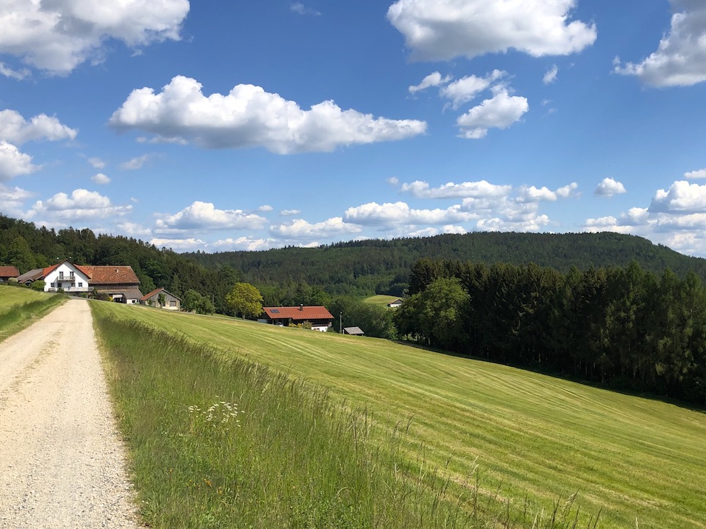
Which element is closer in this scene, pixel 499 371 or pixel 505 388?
pixel 505 388

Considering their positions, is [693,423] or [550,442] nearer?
[550,442]

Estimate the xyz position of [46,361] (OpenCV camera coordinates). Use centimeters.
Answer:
(-1049, 338, 1848)

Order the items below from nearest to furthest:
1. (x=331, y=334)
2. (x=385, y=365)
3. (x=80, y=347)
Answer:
1. (x=80, y=347)
2. (x=385, y=365)
3. (x=331, y=334)

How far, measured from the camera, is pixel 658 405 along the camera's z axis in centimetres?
4591

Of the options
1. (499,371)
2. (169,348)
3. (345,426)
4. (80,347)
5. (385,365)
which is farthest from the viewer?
(499,371)

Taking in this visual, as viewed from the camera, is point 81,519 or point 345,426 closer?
point 81,519

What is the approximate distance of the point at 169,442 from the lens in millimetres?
8293

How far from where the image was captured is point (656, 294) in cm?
5329

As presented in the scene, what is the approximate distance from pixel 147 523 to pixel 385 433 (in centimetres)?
706

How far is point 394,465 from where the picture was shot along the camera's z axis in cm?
676

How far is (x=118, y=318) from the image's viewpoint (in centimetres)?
3527

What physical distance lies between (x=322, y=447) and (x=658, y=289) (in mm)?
56239

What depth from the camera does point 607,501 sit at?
34.7ft

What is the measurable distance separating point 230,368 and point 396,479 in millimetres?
8799

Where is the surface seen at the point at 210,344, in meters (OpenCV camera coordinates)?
(-6.53, 3.74, 24.42)

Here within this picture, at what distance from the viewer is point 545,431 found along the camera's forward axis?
1753 centimetres

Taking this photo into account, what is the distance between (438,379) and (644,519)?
23137 mm

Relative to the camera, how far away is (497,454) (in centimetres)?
1299

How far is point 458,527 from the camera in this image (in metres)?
5.76

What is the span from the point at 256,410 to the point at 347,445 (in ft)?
8.55

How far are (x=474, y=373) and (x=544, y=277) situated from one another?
32505mm

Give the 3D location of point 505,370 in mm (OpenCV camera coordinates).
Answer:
(15381, 10698, 51480)
